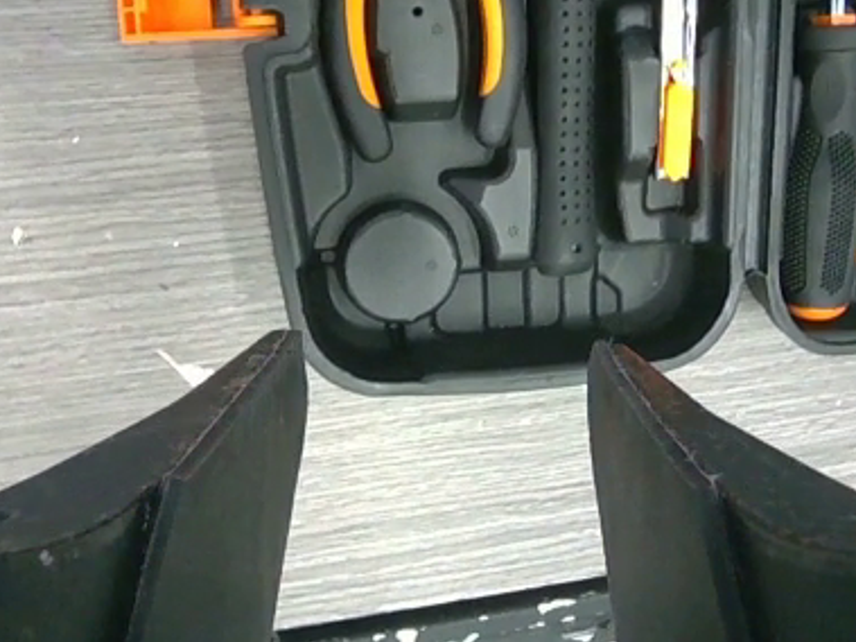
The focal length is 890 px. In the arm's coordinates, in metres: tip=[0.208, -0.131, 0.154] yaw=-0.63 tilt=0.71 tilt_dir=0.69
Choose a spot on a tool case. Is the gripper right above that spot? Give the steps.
Tool case: at (418, 292)
Going straight down, the gripper lands at: (360, 229)
Gap right in the picture: about 0.018 m
Gap up in the picture: about -0.020 m
Picture right, in the arm's axes = (cos(yaw), sin(yaw)) = (cos(-0.63), sin(-0.63)) = (0.808, -0.589)
Picture up, in the arm's axes = (-sin(yaw), cos(yaw)) = (0.589, 0.808)
Move = gap right * picture right + gap up * picture up = 0.018 * (0.808, -0.589) + (-0.020) * (0.589, 0.808) = (0.003, -0.027) m
Goal = tip + move = (0.208, -0.131) + (0.003, -0.027) = (0.211, -0.158) m
Length of the move = sqrt(0.003^2 + (-0.027)^2) = 0.027 m
Lined up (within 0.02 m)? 0.027 >= 0.02, so no
